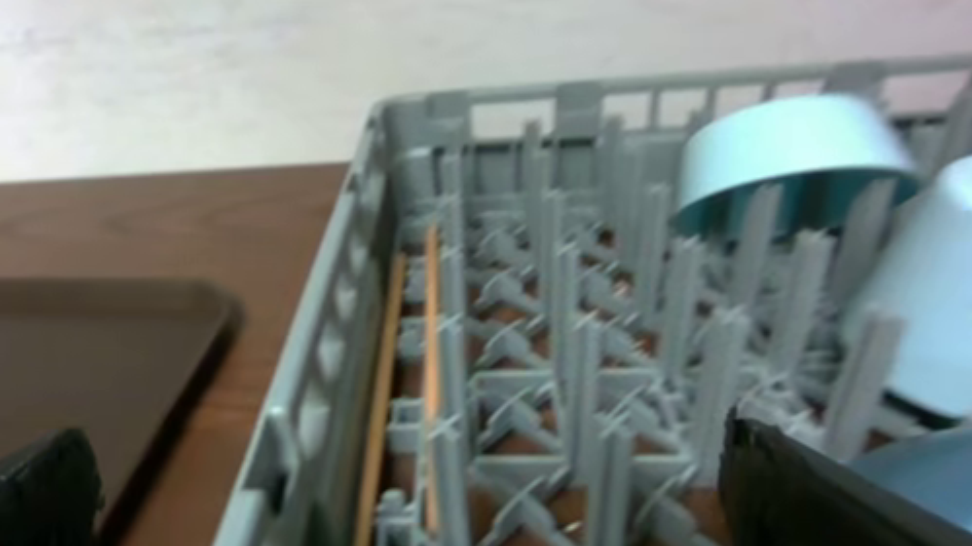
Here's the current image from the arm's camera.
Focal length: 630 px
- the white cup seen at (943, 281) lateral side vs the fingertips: Right.
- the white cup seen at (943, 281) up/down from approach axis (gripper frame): 0.04 metres down.
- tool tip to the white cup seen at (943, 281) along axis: 0.14 metres.
